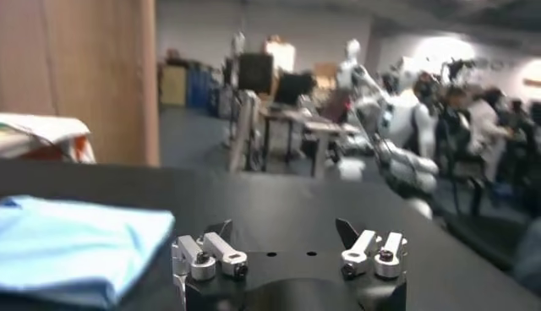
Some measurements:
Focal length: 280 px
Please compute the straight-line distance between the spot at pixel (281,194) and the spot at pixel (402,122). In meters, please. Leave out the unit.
1.469
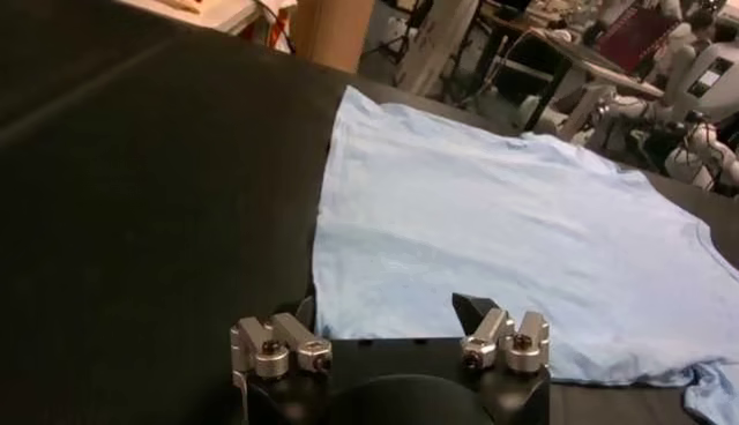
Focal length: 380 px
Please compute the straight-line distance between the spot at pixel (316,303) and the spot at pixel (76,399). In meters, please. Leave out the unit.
0.139
